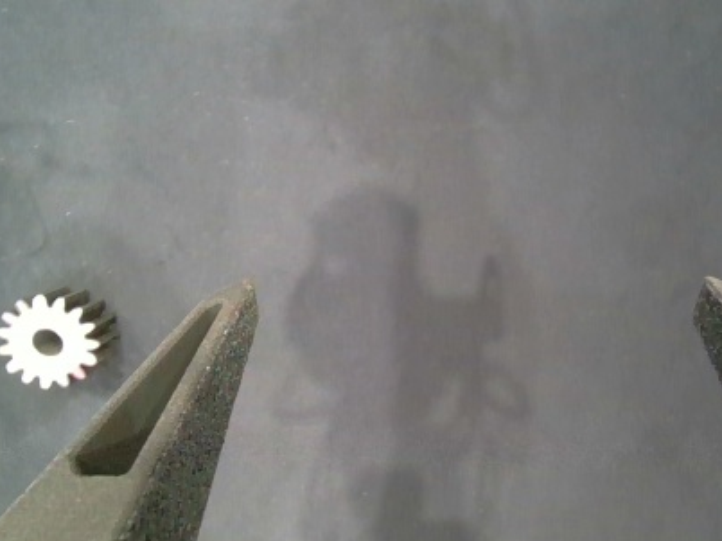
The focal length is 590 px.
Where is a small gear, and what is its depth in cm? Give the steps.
Pixel: (58, 333)
Endpoints: (45, 294), (69, 383)
Size in pixels = √((69 - 45)² + (383 - 294)²) = 92 px
Physical size ≈ 4.8 cm
Depth = focal length × physical size / size in pixels = 590 × 4.8 / 92 = 30.8 cm
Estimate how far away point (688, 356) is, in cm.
38.6
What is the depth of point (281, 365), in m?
0.35
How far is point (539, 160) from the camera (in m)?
0.34
